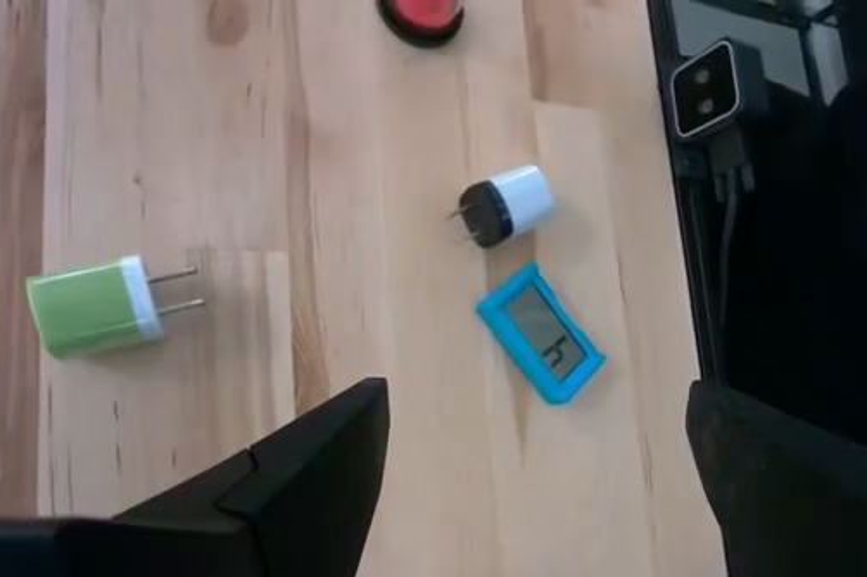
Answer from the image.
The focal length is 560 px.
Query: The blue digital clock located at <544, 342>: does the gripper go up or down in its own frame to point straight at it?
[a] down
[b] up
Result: [a]
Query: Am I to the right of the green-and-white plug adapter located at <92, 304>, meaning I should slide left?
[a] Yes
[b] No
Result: [a]
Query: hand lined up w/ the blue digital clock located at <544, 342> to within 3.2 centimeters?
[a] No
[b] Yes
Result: [a]
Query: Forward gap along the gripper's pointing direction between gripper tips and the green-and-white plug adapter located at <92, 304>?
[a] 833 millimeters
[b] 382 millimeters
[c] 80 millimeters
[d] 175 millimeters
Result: [c]
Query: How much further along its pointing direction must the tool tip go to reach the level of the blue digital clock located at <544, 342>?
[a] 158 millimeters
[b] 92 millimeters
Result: [a]
